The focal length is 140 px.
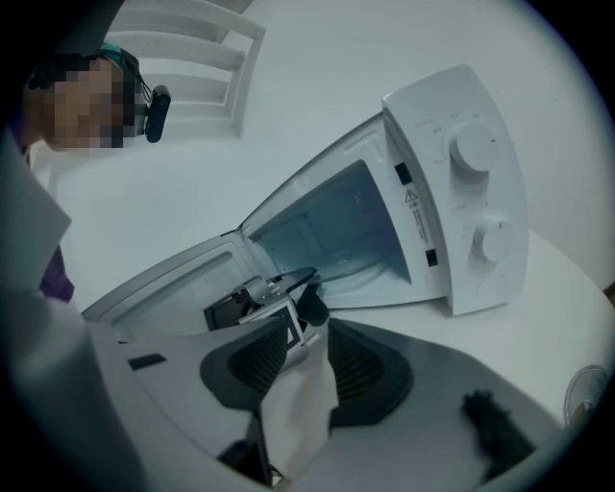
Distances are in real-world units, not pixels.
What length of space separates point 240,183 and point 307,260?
0.507 metres

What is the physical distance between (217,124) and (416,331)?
3.741ft

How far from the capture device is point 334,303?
261 mm

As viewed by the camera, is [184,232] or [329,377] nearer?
[329,377]

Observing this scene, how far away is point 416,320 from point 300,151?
0.654 metres

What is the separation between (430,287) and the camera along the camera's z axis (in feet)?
0.507

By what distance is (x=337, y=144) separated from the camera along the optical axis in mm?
146

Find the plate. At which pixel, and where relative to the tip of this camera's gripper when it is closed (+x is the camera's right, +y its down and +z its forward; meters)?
(344, 265), offset (0.100, 0.002, 0.265)

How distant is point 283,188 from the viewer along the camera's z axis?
0.691 feet

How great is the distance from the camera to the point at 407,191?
5.17 inches

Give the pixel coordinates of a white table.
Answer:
(566, 287)

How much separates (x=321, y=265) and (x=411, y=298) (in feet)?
0.964

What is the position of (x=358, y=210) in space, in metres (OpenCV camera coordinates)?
(0.154, -0.104, 0.425)

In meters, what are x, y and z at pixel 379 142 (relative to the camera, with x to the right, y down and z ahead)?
(0.074, -0.107, 0.125)

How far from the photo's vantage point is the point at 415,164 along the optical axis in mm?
103

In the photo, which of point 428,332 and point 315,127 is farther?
point 315,127

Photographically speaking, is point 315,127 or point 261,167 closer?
point 315,127

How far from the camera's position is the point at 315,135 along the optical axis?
0.482 meters

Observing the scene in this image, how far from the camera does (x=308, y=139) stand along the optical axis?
503 millimetres
